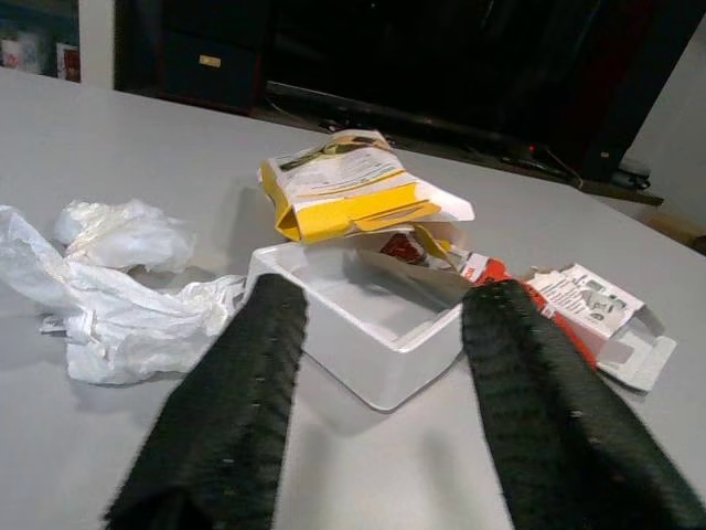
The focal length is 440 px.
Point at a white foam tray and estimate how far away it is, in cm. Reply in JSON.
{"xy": [373, 348], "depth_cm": 18.0}
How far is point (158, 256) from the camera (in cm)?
22.0
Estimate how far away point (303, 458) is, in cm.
15.7
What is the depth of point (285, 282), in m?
0.096
